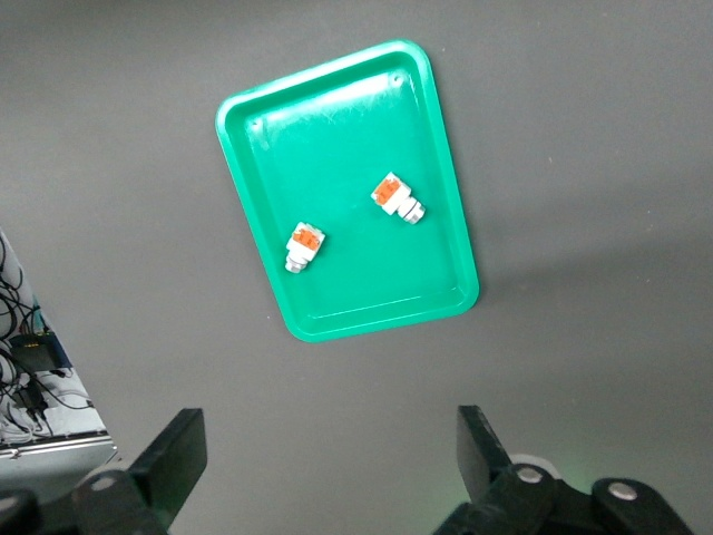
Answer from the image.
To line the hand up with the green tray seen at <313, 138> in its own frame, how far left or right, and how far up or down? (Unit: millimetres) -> It's 48 mm left and 195 mm up.
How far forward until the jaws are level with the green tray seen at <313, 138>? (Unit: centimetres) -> It's 39.2 cm.
